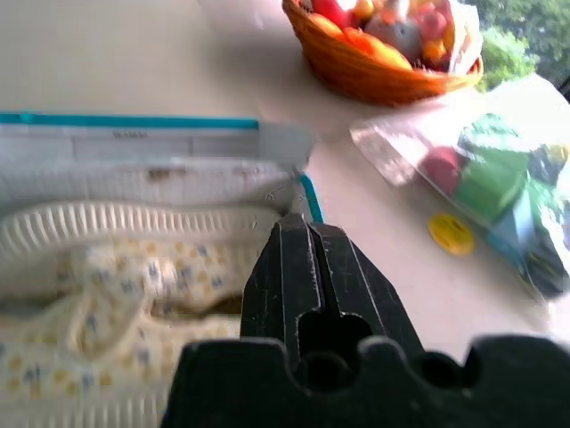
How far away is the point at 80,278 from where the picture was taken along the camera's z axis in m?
0.170

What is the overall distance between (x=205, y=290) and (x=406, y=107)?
31.6 cm

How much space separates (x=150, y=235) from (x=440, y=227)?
9.89 inches

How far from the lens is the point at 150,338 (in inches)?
6.20

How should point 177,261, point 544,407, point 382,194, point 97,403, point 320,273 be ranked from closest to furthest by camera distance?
1. point 544,407
2. point 320,273
3. point 97,403
4. point 177,261
5. point 382,194

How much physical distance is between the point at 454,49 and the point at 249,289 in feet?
1.391

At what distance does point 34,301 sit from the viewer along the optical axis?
0.573ft

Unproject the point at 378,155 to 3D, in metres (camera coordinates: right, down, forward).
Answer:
(0.093, -0.055, 0.337)

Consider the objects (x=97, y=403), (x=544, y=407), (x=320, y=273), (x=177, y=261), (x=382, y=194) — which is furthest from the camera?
(x=382, y=194)

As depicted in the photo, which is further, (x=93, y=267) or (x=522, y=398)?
(x=93, y=267)

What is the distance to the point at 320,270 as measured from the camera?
7.3 centimetres

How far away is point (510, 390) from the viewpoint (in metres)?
0.048

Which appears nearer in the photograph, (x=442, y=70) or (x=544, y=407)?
(x=544, y=407)

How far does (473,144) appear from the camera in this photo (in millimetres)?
324

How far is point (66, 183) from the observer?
170 mm

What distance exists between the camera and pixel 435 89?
14.65 inches

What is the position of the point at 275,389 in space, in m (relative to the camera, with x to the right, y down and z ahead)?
(-0.001, 0.025, 0.050)

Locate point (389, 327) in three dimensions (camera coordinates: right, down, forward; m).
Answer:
(0.019, 0.020, 0.062)

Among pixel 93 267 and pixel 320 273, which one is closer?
pixel 320 273

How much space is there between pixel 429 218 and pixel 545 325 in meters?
0.123

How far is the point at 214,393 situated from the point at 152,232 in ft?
0.506

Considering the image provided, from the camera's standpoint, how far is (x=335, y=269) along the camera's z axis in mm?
71
